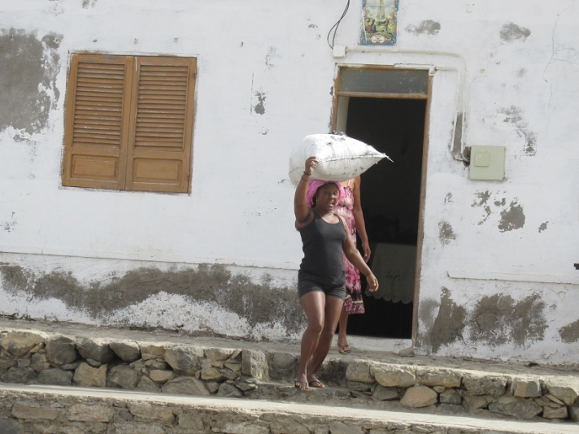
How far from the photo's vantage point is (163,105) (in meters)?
14.6

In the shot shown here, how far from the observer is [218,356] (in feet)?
41.2

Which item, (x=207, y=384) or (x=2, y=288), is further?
(x=2, y=288)

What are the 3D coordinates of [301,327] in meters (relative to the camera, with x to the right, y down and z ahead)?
(0.10, 0.95, 14.15)

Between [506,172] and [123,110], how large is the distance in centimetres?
350

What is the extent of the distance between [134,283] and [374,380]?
3.16m

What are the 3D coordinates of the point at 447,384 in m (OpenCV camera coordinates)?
(1.15, 1.22, 11.94)

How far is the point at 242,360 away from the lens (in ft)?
41.1

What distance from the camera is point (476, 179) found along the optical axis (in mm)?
13793

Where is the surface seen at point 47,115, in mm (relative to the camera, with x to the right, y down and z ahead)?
(-2192, -925, 14900)

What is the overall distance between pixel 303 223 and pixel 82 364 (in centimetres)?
253

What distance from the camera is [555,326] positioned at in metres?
13.6

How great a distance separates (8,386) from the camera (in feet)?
41.5

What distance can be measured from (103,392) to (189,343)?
1.30 metres

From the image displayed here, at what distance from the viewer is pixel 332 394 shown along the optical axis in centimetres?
1198

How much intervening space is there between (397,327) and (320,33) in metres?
3.91

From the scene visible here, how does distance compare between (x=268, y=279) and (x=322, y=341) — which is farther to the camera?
(x=268, y=279)

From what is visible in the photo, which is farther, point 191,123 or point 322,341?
point 191,123

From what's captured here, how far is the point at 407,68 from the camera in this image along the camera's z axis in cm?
1406

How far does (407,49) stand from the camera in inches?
552

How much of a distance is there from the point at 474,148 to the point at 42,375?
4032 mm
